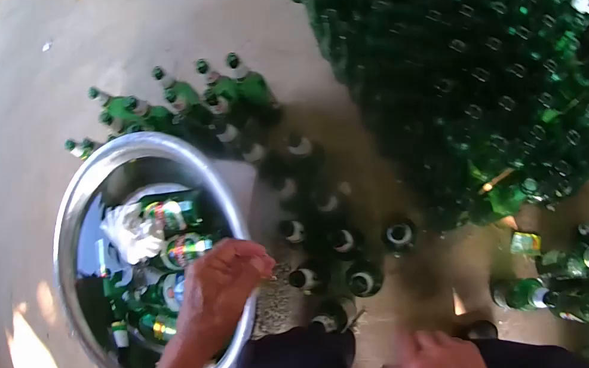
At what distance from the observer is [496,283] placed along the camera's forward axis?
69.9 centimetres

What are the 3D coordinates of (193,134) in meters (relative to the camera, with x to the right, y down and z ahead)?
(-0.210, -0.097, 0.735)

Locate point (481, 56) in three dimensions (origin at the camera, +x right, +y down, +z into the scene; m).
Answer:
(0.366, -0.256, 0.633)

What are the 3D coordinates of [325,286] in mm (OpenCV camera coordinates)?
(59, 215, 750)

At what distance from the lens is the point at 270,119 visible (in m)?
0.85

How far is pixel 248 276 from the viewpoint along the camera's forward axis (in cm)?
37.3

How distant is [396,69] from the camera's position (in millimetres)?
701

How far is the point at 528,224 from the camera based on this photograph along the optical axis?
72.1 cm

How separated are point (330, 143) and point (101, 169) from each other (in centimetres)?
51.7

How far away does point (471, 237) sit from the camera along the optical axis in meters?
0.73

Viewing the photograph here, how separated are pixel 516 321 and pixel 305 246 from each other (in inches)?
19.47

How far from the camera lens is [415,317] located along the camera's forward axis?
73.3cm

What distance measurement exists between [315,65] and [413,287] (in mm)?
619

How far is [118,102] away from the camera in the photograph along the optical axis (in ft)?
2.74

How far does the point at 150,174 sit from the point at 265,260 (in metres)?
0.43

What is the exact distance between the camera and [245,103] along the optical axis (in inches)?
31.02
